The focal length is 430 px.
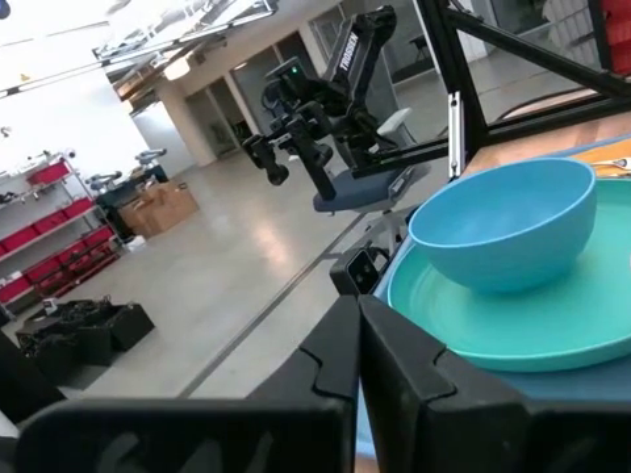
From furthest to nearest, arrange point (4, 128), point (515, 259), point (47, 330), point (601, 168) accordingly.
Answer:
point (4, 128) > point (47, 330) > point (601, 168) > point (515, 259)

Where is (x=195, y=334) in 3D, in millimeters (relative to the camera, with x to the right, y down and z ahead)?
(-767, 625, 2699)

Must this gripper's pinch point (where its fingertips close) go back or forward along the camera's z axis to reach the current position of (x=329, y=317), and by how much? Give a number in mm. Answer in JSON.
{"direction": "back", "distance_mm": 19}

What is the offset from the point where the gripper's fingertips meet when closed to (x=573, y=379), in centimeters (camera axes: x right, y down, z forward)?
(15.4, 7.1, 15.9)

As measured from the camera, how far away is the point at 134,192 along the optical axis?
527.5 centimetres

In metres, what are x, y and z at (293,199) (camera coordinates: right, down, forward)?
(-0.228, -0.392, 4.483)

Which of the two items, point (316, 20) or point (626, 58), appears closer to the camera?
point (626, 58)

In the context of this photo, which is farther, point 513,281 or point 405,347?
point 513,281

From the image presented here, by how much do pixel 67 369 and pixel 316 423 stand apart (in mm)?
3683

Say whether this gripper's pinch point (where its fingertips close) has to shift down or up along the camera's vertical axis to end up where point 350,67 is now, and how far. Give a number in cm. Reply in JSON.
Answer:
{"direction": "up", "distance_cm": 35.2}

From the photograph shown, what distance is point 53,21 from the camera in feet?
15.285

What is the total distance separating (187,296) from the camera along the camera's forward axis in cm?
335.6

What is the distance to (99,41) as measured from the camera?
198.23 inches

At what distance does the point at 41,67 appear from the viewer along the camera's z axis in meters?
4.791

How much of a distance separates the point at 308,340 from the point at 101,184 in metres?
5.718

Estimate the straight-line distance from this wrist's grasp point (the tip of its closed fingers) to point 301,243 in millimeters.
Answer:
3154

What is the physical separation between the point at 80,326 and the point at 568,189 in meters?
3.453

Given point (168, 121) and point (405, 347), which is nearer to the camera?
point (405, 347)

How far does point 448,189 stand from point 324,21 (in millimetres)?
5585

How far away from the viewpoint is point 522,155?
65.1cm

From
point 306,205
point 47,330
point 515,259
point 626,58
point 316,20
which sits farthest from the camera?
point 316,20

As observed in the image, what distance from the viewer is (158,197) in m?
5.201

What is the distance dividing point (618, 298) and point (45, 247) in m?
5.647

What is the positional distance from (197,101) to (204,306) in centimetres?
362.5

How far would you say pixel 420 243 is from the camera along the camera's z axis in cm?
35.1

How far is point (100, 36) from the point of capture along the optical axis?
5034 millimetres

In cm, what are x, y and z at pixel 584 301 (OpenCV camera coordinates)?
(20.6, 5.0, 32.5)
